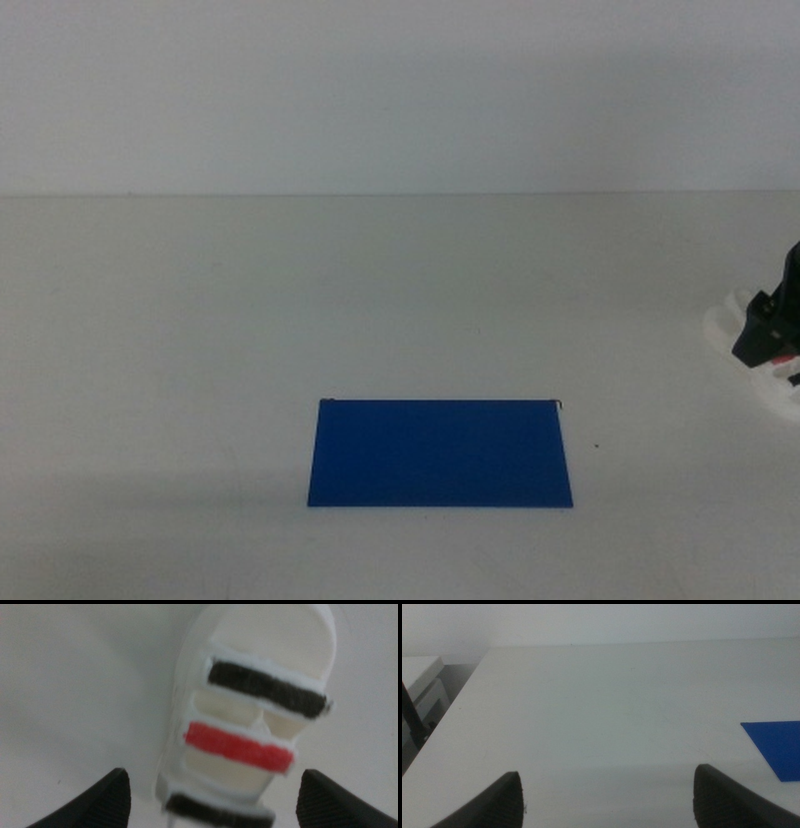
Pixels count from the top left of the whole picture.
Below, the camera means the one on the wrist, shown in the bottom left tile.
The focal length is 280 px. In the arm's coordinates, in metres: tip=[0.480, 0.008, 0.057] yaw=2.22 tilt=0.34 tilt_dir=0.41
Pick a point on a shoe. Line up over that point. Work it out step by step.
Shoe: pixel (249, 722)
Where the gripper would land: (214, 790)
Offset right in the picture: about 0.012 m
Offset up in the picture: about 0.030 m
Picture right, in the arm's axes = (cos(yaw), sin(yaw)) = (cos(2.22), sin(2.22)) = (-0.605, 0.797)
Picture up, in the arm's axes = (-sin(yaw), cos(yaw)) = (-0.797, -0.605)
Move = offset right * picture right + offset up * picture up = 0.012 * (-0.605, 0.797) + 0.030 * (-0.797, -0.605) = (-0.031, -0.009) m
Goal = tip + move = (0.480, 0.008) + (-0.031, -0.009) = (0.449, -0.001) m
Length of the move = sqrt((-0.031)^2 + (-0.009)^2) = 0.032 m
Lined up before the move (within 0.02 m)? 0.032 >= 0.02, so no
